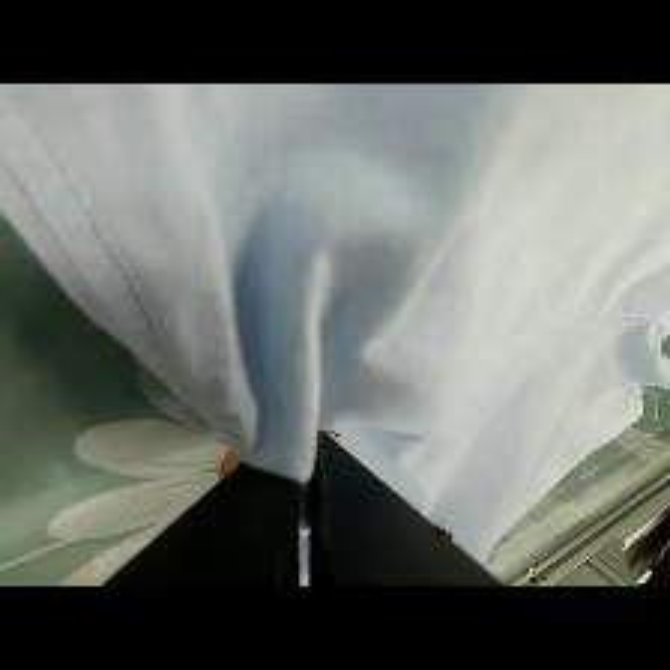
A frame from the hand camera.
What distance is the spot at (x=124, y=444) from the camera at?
About 14.9 cm.
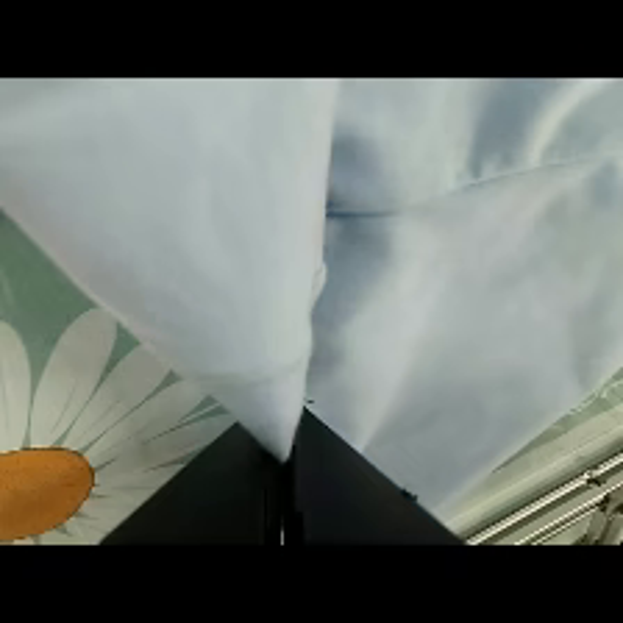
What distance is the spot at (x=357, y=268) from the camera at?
About 17.4 cm.
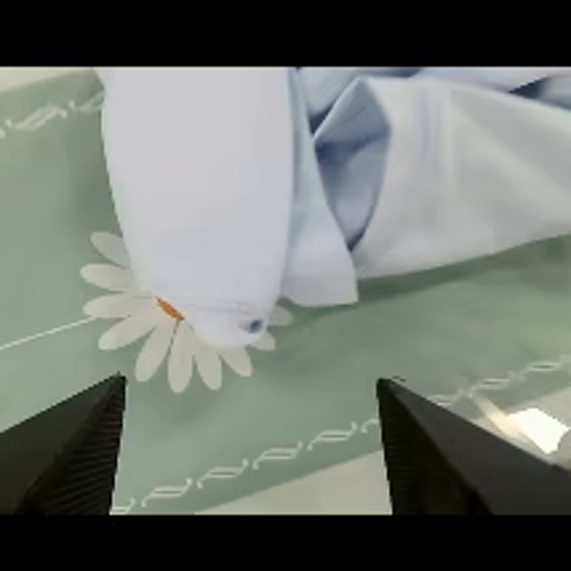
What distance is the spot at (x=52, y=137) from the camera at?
About 35.7 cm.
